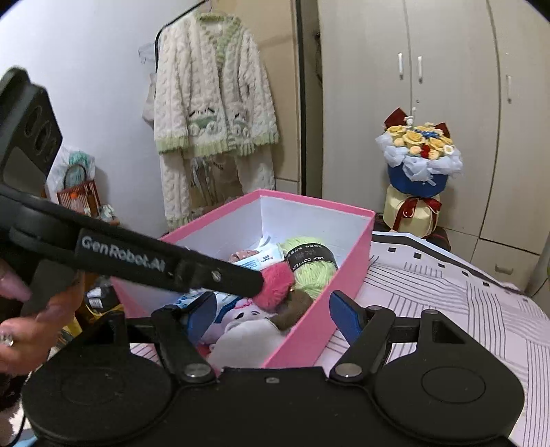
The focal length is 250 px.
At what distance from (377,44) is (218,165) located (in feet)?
3.478

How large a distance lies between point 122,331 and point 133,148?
1.537 metres

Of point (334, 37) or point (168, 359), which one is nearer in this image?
point (168, 359)

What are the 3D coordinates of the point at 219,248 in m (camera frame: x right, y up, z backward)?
(-0.080, -0.014, -0.387)

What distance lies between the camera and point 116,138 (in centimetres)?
117.2

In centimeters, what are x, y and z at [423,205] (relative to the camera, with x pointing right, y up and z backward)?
(46.7, 10.2, -68.8)

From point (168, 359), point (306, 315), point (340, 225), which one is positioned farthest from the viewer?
point (340, 225)

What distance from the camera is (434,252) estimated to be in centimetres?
44.8

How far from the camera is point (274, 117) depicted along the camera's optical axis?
1.066 metres

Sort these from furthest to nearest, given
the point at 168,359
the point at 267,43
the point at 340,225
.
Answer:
the point at 267,43 > the point at 340,225 > the point at 168,359

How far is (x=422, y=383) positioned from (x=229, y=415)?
4.3cm

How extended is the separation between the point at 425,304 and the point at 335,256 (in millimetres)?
163

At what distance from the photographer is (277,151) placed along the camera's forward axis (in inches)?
49.24

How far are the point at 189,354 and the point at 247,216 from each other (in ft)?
1.211

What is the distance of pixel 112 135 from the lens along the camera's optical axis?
1.149m

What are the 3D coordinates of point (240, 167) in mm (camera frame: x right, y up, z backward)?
(-155, 356, -1245)

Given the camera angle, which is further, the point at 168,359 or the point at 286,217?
the point at 286,217

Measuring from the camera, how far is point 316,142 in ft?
3.983

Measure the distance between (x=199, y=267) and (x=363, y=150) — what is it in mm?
959

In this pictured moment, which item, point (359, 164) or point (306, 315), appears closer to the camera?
point (306, 315)

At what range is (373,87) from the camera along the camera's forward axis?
2.549 feet

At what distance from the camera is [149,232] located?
5.050ft

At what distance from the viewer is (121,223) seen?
4.462 feet
